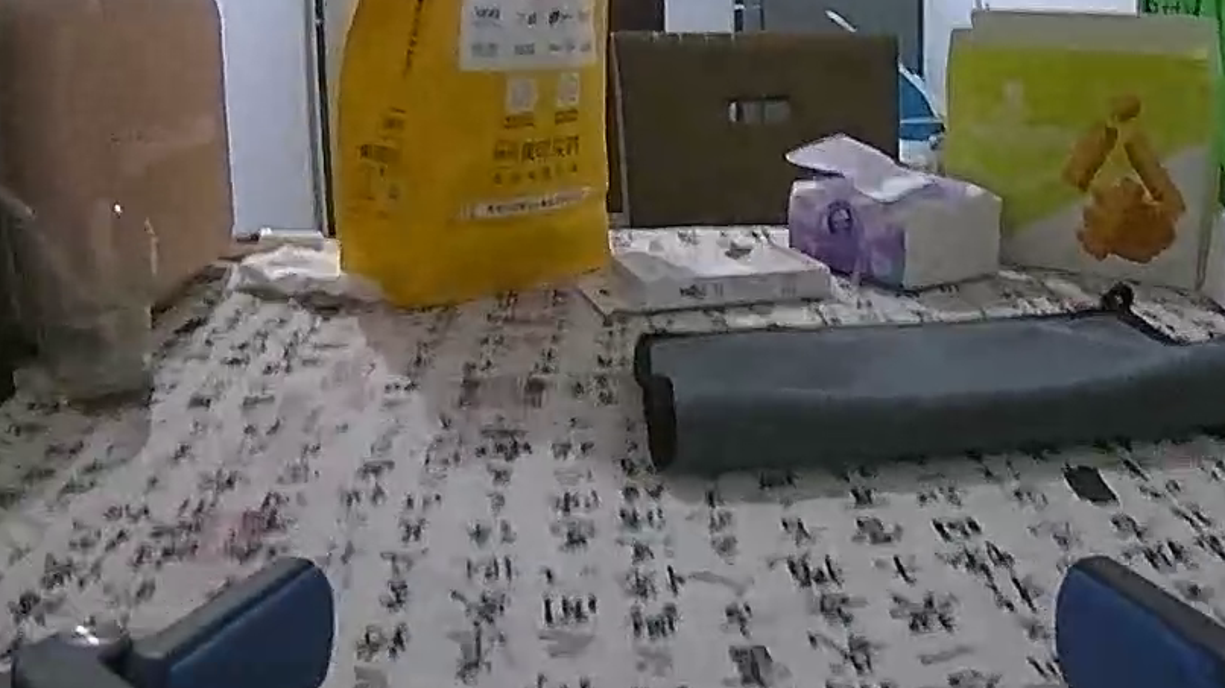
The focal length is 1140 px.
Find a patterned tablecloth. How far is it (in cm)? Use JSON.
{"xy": [553, 585], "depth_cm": 38.2}
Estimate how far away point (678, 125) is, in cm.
154.1
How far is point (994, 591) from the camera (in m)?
0.369
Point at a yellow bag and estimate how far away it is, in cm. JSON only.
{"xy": [477, 69], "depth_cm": 72.5}
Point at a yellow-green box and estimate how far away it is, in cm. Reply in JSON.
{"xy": [1085, 145], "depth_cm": 80.1}
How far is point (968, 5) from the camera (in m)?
2.957
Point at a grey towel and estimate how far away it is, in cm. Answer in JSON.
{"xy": [941, 395], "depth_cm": 48.7}
